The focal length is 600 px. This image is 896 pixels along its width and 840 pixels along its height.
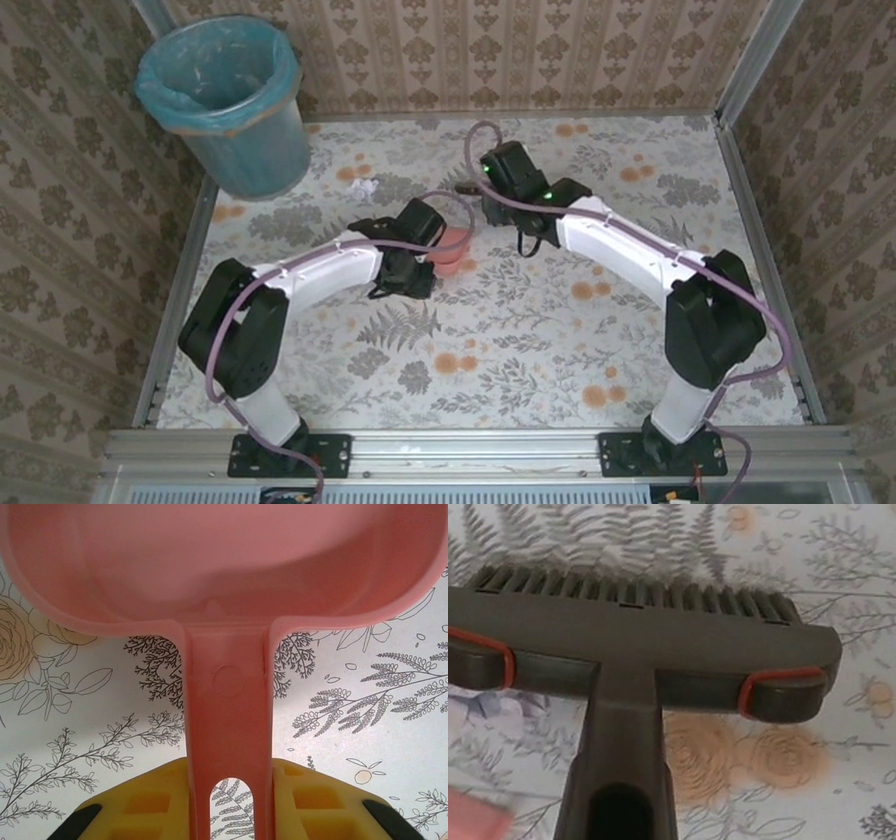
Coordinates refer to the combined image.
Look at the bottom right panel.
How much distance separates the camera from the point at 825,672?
193 mm

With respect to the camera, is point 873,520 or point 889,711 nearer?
point 889,711

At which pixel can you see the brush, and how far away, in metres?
(621,639), 0.184 metres

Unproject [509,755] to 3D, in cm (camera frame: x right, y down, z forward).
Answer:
(-7.2, 3.7, 25.3)

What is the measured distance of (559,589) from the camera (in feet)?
0.734

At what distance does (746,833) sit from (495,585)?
0.142 meters

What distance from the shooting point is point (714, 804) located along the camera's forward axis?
25.2 cm

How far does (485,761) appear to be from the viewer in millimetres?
252

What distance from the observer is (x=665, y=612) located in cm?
20.0

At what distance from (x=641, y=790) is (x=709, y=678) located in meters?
0.071

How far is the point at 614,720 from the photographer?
13.8 cm

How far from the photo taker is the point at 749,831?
0.250 meters

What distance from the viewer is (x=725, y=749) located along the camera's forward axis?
262 millimetres

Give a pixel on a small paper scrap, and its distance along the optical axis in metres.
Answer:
(495, 705), 0.261 metres

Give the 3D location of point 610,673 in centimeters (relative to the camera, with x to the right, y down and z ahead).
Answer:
(-1.7, 0.1, 16.6)

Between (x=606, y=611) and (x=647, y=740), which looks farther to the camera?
(x=606, y=611)

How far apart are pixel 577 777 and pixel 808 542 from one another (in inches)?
8.64

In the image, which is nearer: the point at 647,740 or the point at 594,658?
the point at 647,740

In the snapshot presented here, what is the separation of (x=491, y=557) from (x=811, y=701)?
7.00 inches
